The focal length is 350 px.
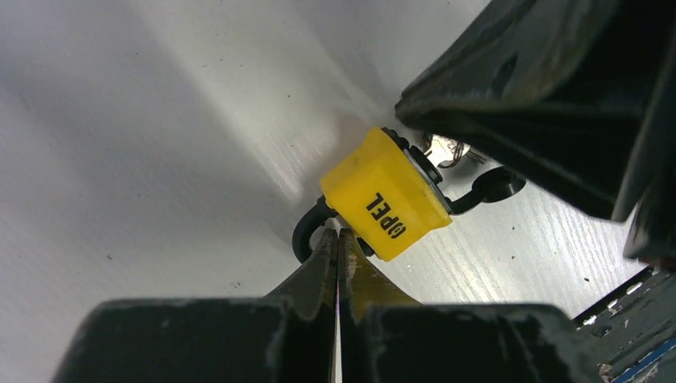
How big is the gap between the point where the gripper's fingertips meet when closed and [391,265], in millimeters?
38

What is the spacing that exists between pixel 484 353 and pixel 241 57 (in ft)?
0.44

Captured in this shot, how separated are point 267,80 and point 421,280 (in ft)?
0.40

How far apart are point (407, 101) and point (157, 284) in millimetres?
130

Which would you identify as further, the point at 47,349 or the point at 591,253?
the point at 591,253

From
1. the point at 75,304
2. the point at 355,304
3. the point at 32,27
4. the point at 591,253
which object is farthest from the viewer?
the point at 591,253

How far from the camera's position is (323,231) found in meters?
0.15

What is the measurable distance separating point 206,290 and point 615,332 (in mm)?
247

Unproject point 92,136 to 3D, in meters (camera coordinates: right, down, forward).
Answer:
(-0.096, -0.022, 0.130)

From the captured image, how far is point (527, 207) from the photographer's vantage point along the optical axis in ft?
0.59

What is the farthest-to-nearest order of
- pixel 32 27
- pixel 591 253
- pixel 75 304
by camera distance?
1. pixel 591 253
2. pixel 75 304
3. pixel 32 27

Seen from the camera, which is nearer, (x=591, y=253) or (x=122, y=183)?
(x=122, y=183)

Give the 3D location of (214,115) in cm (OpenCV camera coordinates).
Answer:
(-5.2, -3.1, 13.7)

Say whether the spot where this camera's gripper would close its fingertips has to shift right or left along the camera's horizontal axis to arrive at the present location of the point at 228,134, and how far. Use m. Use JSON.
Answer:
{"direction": "left", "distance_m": 0.045}

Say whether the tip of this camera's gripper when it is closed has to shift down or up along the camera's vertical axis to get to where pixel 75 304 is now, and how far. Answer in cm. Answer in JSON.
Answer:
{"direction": "down", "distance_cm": 2.9}

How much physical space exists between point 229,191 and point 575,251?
0.19 m

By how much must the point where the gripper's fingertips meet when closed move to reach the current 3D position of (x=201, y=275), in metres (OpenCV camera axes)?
(-0.061, 0.018, 0.003)

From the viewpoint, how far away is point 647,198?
0.213 feet

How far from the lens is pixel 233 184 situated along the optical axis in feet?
0.48

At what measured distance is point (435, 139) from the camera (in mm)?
157

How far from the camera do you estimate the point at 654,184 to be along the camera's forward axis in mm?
62

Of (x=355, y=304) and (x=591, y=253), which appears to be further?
(x=591, y=253)

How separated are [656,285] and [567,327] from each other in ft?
0.84

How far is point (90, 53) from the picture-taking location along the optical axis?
12.3cm

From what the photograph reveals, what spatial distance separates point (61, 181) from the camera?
0.13 meters

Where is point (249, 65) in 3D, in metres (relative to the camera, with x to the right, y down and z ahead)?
(-0.037, -0.050, 0.135)

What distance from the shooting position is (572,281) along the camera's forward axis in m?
0.20
